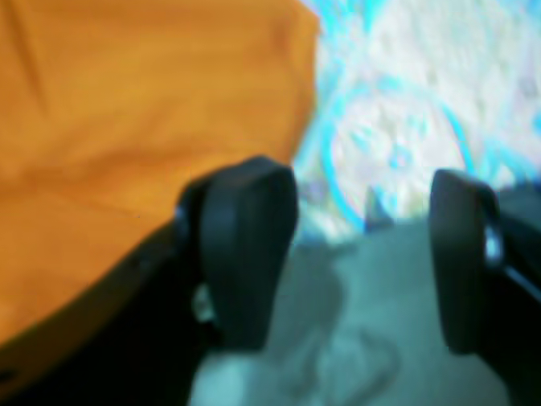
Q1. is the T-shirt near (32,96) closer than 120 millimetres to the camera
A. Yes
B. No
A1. B

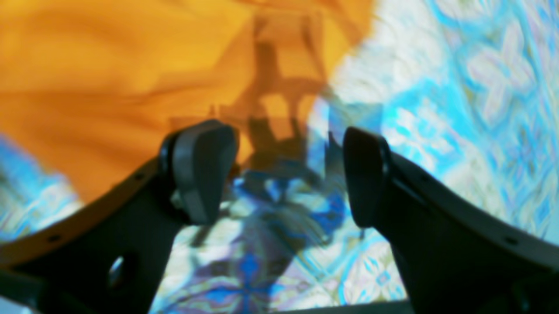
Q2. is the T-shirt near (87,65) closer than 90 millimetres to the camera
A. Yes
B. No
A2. B

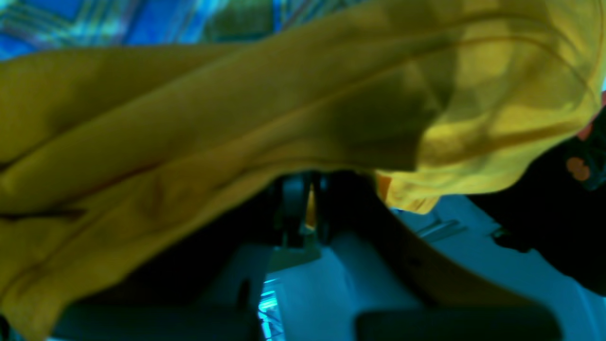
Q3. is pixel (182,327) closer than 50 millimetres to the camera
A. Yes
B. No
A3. A

